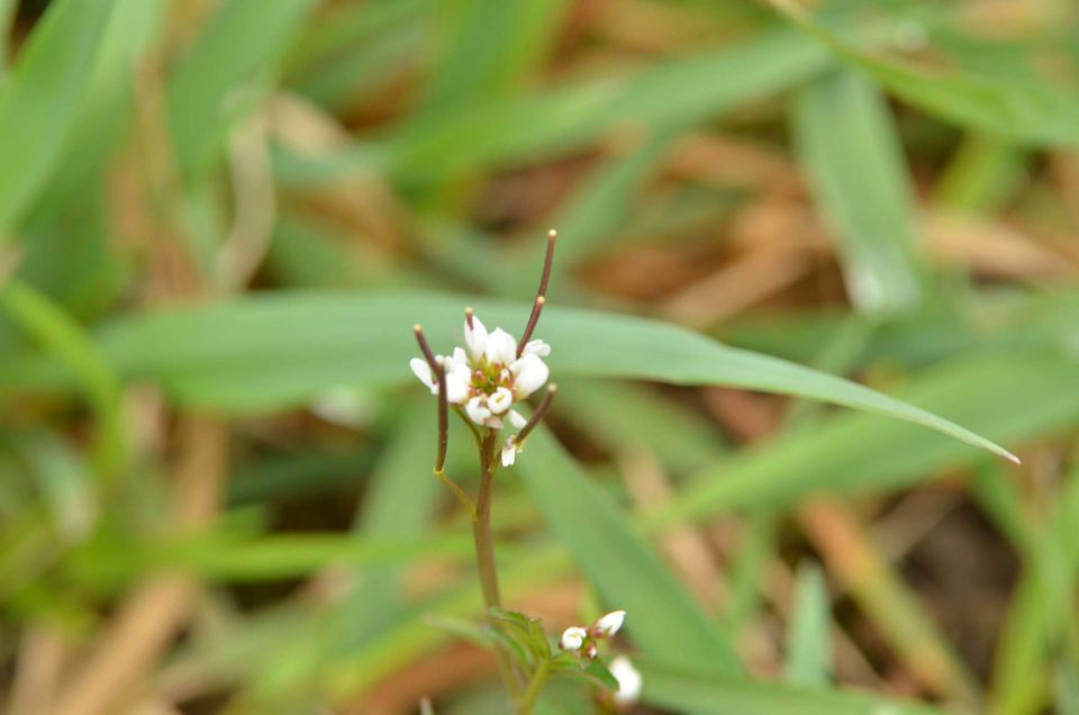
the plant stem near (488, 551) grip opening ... 0.1 cm
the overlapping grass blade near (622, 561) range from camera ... 17.1 cm
